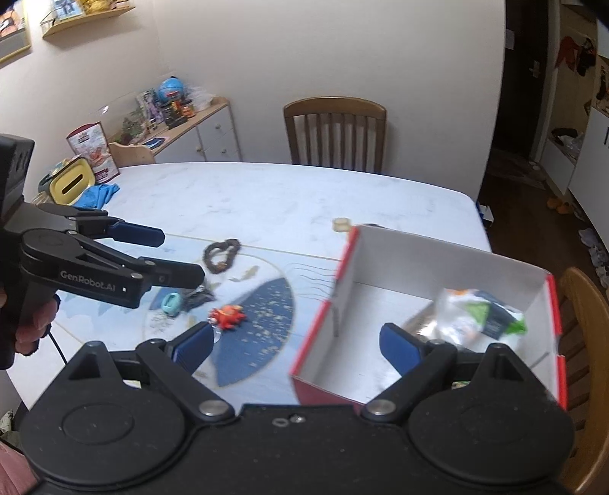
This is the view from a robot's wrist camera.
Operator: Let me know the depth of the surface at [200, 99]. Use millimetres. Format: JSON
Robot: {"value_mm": 1174}
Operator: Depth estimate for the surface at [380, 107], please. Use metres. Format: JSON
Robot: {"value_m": 1.015}
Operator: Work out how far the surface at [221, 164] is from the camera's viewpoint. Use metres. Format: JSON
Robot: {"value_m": 0.768}
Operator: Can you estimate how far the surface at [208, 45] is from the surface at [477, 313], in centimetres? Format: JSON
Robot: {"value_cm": 150.4}
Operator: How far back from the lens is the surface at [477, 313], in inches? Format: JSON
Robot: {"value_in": 10.7}
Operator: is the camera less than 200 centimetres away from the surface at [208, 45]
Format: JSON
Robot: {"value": true}
